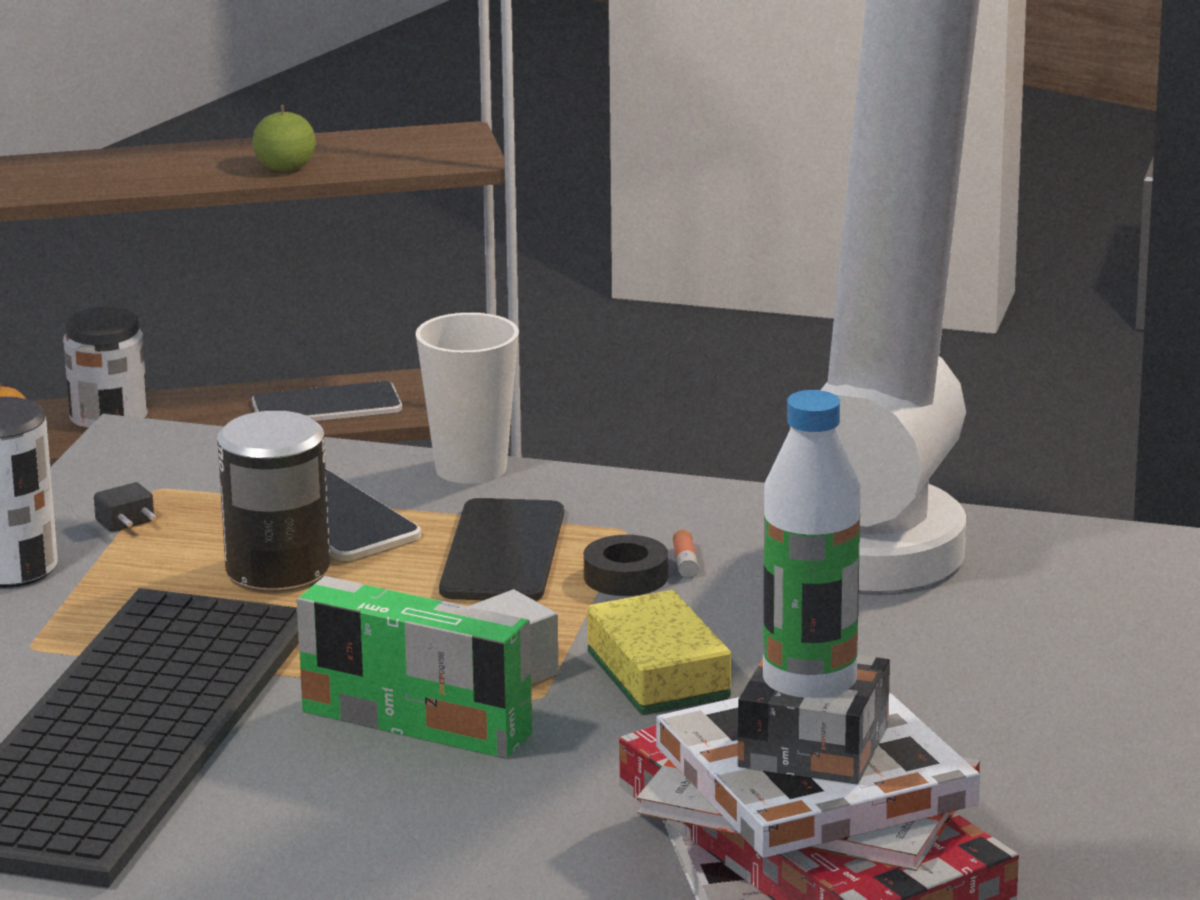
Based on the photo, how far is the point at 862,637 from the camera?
2.468 m

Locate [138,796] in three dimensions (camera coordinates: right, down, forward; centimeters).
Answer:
(-28.6, 21.5, 224.8)

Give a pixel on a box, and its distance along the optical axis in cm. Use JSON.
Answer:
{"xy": [815, 726], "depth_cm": 209.8}

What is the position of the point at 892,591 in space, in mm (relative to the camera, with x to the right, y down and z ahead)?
(204, 99, 2526)

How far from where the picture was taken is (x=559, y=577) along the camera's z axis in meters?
2.556

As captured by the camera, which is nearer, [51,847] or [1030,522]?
[51,847]

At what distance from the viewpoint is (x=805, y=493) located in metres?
2.055

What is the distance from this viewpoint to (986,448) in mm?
4677

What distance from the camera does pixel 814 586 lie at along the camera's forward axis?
2.076m

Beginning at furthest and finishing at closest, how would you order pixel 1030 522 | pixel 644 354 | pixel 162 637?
pixel 644 354 → pixel 1030 522 → pixel 162 637

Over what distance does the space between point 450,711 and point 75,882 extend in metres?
0.277

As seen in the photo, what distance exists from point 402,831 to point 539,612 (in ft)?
0.736

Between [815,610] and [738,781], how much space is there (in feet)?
0.372

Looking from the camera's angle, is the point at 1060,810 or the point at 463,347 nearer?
the point at 1060,810

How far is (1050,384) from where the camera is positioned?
486.3cm

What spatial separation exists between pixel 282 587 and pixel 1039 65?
142.97 inches

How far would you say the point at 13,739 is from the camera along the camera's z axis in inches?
91.17

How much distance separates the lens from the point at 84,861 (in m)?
2.183
